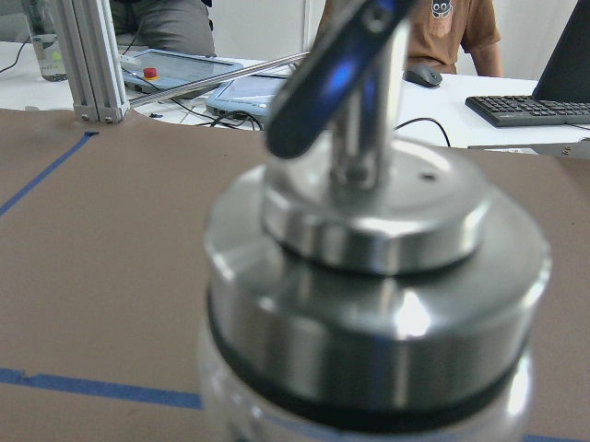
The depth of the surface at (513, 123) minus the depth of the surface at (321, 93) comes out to 0.769 meters.
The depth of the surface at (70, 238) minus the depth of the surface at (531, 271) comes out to 0.178 meters.
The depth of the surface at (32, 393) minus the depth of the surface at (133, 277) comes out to -0.087 meters.
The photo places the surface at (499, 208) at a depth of 0.229 meters.
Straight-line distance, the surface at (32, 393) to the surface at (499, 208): 0.297 meters.
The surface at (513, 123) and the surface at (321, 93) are 0.903 meters apart.
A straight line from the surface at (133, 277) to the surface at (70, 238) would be 0.084 meters long.
